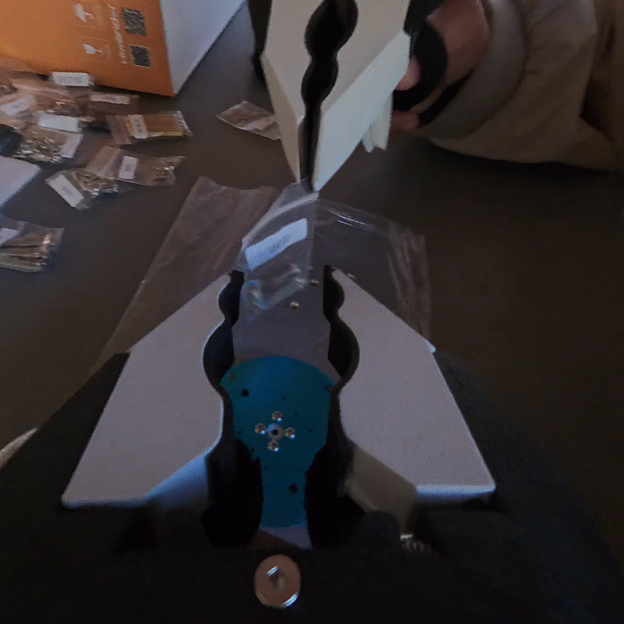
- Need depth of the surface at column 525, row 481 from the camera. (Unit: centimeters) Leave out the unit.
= 6.9
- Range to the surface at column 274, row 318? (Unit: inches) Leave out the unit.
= 8.9
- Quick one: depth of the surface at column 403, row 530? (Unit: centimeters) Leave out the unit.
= 6.7
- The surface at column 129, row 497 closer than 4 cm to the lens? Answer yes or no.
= No
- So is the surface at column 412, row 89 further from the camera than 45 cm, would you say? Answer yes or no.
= No
